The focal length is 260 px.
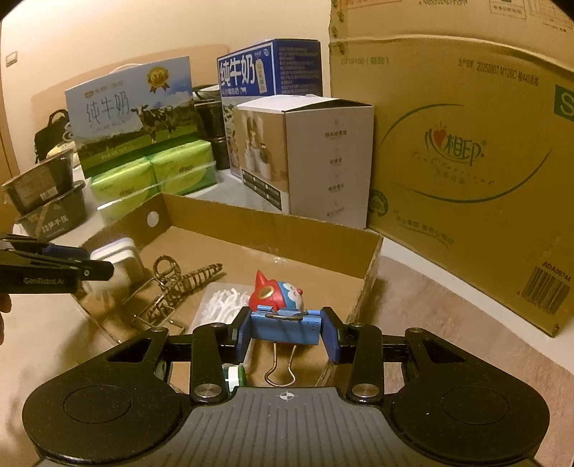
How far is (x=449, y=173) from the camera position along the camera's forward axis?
0.245m

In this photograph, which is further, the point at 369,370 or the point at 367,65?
the point at 367,65

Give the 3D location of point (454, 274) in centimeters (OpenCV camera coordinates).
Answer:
(20.9, 3.2, 28.8)

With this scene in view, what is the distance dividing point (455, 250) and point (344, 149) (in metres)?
0.178

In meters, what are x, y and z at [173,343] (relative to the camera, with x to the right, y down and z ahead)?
(-0.040, 0.033, 0.083)

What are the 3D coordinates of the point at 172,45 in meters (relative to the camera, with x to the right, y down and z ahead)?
(-0.714, -1.260, 1.198)

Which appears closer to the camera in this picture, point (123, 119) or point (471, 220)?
point (471, 220)

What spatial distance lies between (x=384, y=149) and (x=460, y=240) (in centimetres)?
14.4

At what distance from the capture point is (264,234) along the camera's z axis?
326 mm

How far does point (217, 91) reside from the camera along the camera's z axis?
3.939 feet

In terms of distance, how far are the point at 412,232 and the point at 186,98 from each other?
1.640 feet

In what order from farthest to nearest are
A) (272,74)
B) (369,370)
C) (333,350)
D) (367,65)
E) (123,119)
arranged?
(123,119) > (272,74) > (367,65) > (333,350) > (369,370)

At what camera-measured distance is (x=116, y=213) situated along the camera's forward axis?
1.446 feet

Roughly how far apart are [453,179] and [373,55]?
17.5 centimetres

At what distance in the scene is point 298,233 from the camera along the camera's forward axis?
0.301 m

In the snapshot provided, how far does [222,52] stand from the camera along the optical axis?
1398 mm

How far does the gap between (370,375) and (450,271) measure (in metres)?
0.292

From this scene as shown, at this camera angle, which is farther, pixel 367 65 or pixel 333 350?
pixel 367 65

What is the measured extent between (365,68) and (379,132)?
0.281 feet

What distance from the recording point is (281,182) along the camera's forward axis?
0.913 ft

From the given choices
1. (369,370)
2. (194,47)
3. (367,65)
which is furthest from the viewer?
(194,47)

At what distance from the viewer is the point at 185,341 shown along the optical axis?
86 millimetres

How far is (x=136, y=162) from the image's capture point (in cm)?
45.8
